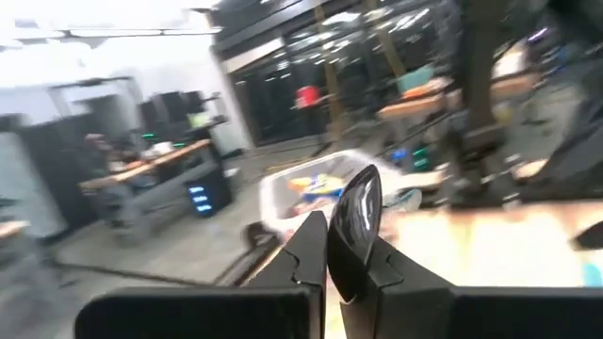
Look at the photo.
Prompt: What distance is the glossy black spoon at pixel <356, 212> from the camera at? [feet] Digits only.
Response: 0.3

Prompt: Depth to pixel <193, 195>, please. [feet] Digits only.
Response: 12.2

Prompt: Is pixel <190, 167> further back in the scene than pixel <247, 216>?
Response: Yes

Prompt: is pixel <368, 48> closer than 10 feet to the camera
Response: No

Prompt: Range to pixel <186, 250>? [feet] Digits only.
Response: 10.0

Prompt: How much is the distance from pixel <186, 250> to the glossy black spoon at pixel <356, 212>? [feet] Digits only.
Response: 10.8

